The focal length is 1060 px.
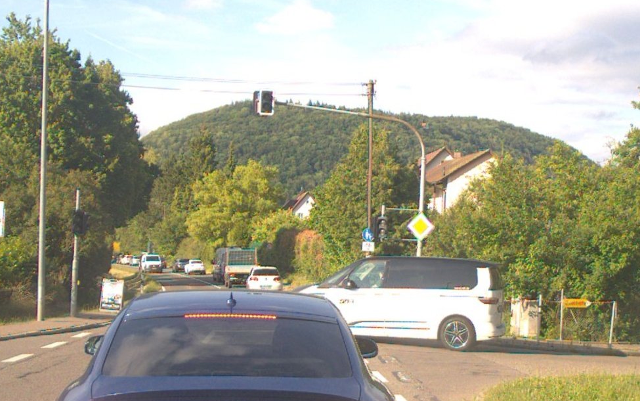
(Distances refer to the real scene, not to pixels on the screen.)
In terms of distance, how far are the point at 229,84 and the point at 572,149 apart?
2366cm

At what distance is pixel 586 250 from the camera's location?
27.4 metres

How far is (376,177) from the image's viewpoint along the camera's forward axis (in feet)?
173

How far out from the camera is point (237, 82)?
4917 centimetres

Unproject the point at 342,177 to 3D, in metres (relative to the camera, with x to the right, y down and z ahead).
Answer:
(1.17, -1.10, 54.80)

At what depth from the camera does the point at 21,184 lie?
5465 cm

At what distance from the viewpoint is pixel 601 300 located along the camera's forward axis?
27.3 m

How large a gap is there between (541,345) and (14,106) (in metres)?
50.9

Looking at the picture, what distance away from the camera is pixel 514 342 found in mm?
25120

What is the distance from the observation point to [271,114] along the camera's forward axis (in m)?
31.0

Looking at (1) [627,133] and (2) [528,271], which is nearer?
(2) [528,271]

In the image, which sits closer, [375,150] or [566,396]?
[566,396]

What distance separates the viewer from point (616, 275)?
2729 centimetres

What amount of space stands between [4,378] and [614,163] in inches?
748

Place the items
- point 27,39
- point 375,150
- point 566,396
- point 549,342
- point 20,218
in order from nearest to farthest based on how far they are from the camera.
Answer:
1. point 566,396
2. point 549,342
3. point 20,218
4. point 375,150
5. point 27,39

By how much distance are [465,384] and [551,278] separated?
43.8ft

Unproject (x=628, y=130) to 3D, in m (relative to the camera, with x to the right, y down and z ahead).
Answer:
(8.56, -1.83, 29.50)

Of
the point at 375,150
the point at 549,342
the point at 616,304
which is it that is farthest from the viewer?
the point at 375,150

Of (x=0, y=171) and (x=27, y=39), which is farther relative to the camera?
(x=27, y=39)

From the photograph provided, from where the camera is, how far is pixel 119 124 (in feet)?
234

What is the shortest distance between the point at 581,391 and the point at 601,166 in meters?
16.8

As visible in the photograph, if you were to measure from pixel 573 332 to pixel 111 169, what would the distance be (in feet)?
154

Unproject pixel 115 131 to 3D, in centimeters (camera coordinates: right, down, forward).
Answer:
(-1373, -437, 7152)
